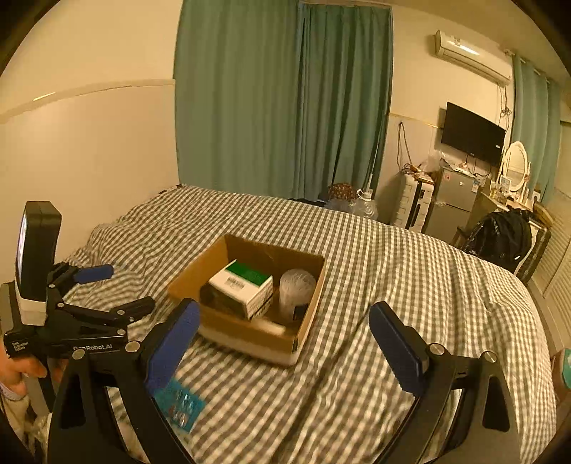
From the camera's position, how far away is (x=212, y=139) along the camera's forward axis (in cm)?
109.2

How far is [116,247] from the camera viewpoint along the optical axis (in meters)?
0.475

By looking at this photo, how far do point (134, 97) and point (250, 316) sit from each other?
824mm

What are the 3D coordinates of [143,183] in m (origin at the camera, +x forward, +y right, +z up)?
(0.709, -0.551, 0.217)

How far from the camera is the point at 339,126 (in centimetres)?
203.9

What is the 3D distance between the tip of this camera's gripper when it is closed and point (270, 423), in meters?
0.245

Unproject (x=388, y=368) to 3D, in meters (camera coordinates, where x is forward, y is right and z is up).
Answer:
(0.292, 0.171, -0.214)

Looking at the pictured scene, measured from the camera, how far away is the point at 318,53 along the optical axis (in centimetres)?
166.4

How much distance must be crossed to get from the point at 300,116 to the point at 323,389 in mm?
2332

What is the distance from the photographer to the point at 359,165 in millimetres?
2169

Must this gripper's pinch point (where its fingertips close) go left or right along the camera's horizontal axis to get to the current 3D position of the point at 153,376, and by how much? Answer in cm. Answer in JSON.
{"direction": "left", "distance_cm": 4.8}

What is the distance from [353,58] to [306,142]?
1.110 meters

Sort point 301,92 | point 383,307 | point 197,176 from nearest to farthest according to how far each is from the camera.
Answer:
1. point 383,307
2. point 197,176
3. point 301,92

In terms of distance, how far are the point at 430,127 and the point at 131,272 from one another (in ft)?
7.886

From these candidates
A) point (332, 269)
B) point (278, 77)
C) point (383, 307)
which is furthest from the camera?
point (278, 77)

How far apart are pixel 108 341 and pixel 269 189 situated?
75.35 inches

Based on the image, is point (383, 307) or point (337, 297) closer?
point (383, 307)

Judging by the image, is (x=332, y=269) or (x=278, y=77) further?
(x=278, y=77)

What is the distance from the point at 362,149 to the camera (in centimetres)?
206.3

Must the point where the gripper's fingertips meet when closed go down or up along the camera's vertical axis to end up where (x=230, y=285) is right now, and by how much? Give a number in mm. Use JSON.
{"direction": "down", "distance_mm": 42}

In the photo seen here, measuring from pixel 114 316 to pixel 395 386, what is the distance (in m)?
0.376

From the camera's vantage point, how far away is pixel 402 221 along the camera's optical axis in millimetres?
1723

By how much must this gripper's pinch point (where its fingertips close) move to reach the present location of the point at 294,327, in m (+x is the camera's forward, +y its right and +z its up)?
(0.246, 0.016, -0.122)

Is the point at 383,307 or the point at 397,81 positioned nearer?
the point at 383,307

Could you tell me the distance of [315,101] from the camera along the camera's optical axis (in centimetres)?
196.5

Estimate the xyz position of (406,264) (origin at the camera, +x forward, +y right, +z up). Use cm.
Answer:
(49.5, 30.6, -6.2)

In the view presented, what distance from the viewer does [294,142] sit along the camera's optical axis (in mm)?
2205
